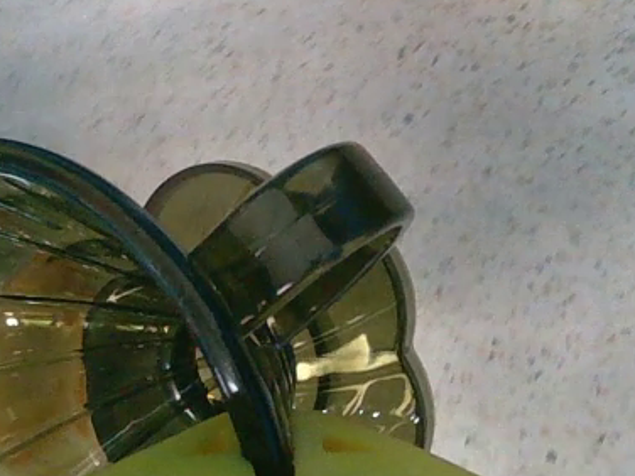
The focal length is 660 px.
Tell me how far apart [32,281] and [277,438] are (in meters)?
0.086

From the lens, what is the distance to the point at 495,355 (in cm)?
26.1

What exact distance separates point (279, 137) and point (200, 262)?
0.232 meters

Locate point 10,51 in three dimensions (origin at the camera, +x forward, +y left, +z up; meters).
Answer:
(0.402, 0.196, 0.119)

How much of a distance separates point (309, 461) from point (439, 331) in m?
0.201

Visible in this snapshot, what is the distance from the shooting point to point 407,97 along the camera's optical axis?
0.293m

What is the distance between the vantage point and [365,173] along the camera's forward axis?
3.57 inches

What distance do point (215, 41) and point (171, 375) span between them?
0.227 metres

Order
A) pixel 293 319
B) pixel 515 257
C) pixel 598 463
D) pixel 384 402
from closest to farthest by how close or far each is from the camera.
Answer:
pixel 293 319 → pixel 384 402 → pixel 598 463 → pixel 515 257

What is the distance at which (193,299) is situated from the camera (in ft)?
0.253

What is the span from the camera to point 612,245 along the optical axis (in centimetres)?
25.1

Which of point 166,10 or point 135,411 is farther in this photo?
point 166,10

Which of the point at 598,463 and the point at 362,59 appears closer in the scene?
the point at 598,463

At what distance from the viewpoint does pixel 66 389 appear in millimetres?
152

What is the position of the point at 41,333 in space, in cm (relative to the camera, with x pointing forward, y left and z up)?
(14.7, 6.3, -2.2)

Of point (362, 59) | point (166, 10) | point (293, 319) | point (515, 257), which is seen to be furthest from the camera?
point (166, 10)

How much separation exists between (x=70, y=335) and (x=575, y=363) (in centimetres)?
18.2

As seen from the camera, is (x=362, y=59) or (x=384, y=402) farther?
(x=362, y=59)

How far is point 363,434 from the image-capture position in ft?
0.274

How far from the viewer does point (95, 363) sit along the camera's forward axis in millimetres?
154

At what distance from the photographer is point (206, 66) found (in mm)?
338

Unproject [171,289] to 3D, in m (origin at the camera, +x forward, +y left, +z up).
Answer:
(0.078, 0.017, -0.006)

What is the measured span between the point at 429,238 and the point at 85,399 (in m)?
0.165
